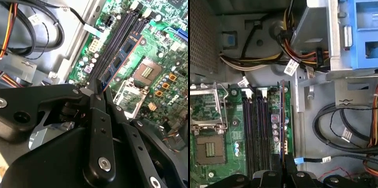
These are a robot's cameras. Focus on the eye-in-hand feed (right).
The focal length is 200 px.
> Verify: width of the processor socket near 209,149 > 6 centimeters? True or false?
false
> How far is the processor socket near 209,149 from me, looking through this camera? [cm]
28.0 centimeters
